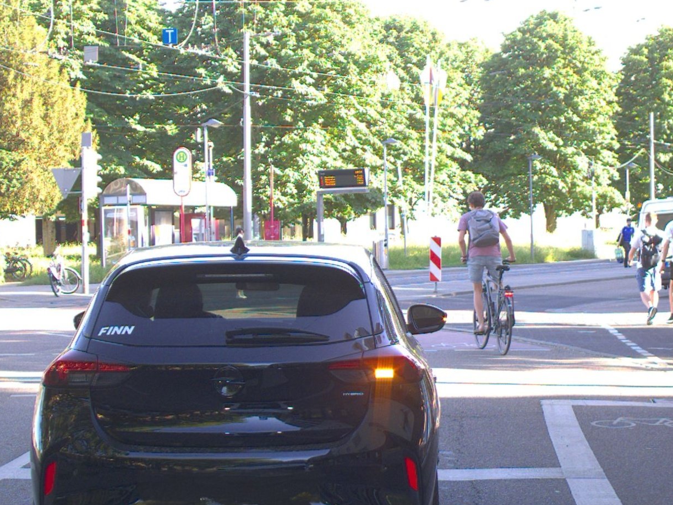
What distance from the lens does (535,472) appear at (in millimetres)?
11714

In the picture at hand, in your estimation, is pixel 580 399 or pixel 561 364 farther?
pixel 561 364

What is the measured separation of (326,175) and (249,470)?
6673 cm

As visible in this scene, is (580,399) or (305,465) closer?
(305,465)

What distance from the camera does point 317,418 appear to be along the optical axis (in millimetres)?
7283

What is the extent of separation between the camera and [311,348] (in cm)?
735

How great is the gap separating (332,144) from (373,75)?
3.21 meters

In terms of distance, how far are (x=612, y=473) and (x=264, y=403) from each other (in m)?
4.90

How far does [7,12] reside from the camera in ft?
201

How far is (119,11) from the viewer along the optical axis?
72711mm

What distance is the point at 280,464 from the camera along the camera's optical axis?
7327mm

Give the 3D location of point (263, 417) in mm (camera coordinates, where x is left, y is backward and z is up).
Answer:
(282, -7277, -633)

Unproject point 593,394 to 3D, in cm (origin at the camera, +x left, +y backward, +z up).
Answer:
(-237, -1737, -130)

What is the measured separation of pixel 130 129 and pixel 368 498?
225 feet

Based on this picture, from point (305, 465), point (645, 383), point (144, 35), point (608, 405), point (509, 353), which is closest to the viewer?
point (305, 465)

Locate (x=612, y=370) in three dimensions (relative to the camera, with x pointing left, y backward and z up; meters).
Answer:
(-2.94, -20.10, -1.25)

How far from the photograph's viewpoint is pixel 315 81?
7060 cm

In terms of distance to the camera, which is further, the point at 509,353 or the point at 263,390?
the point at 509,353

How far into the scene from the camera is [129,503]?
23.7 feet

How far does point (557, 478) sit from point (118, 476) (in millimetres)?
4675

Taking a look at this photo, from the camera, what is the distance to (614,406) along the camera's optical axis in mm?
16161

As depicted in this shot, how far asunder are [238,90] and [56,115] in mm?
16486

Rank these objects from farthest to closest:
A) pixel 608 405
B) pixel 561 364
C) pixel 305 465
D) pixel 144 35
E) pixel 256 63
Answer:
pixel 144 35 > pixel 256 63 > pixel 561 364 > pixel 608 405 > pixel 305 465
